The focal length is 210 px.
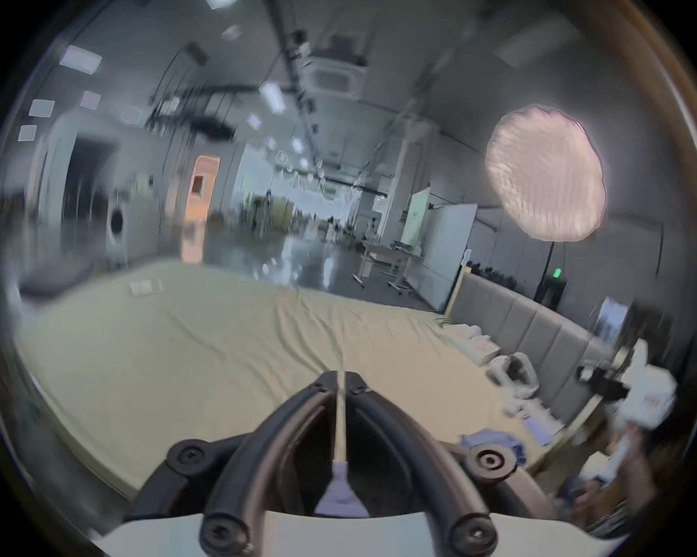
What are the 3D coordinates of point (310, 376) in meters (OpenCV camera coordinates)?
(-0.097, 0.252, 0.502)

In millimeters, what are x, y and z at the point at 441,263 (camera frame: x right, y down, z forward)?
(1595, -256, 3400)

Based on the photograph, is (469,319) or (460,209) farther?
(460,209)

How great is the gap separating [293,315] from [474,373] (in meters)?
0.813

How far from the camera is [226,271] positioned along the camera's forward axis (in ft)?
3.082

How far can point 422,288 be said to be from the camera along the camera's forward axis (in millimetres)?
3857

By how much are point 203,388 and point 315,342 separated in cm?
38.1

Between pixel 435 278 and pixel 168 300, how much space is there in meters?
3.612

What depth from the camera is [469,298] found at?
49.04 inches

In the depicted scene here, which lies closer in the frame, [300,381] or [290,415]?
[290,415]

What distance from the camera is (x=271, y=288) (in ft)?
3.080

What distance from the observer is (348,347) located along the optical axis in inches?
27.55

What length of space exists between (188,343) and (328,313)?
57.9 centimetres

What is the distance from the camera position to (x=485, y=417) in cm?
50.7

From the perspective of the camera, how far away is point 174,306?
1.720ft

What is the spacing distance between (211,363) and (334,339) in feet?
1.371

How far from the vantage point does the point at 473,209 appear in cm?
279.6

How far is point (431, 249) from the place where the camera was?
3876 mm

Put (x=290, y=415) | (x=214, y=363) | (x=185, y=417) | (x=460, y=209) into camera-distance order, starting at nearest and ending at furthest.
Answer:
1. (x=290, y=415)
2. (x=185, y=417)
3. (x=214, y=363)
4. (x=460, y=209)

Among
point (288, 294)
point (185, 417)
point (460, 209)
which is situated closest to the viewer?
point (185, 417)

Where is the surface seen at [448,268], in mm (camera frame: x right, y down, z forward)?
(1595, -161, 3130)

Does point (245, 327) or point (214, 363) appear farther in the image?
point (245, 327)

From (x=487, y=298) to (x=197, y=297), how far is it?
145.4cm
